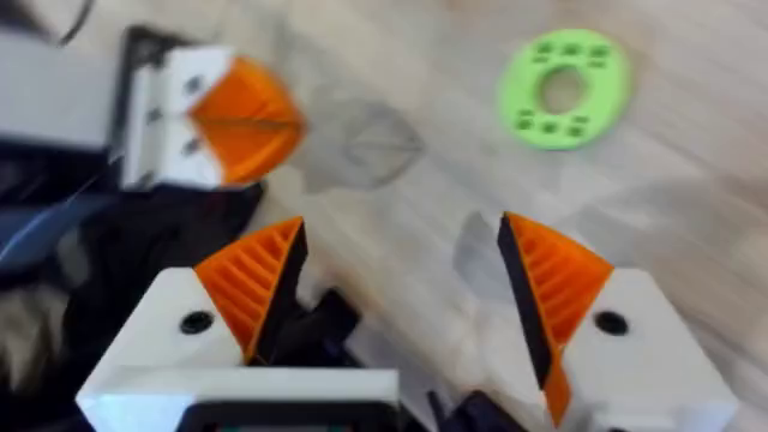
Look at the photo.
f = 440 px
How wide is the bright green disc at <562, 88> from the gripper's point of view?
about 8.7 cm
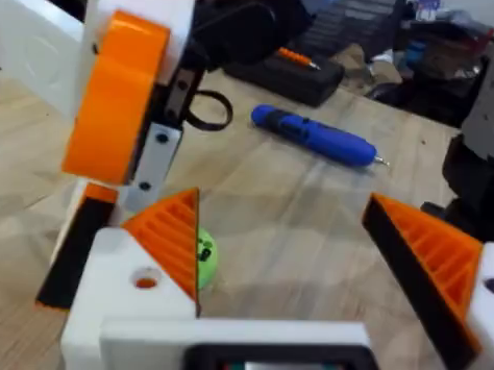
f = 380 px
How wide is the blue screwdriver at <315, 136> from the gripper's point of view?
about 4.7 cm
